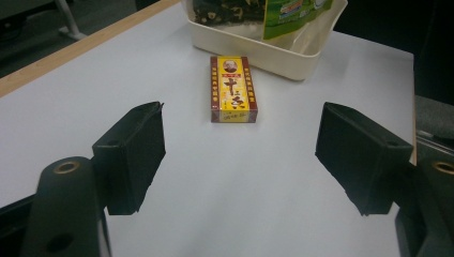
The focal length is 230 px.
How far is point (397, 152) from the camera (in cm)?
7.1
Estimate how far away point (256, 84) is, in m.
0.36
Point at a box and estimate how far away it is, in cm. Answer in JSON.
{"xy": [233, 100], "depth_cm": 30.0}
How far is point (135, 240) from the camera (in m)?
0.20
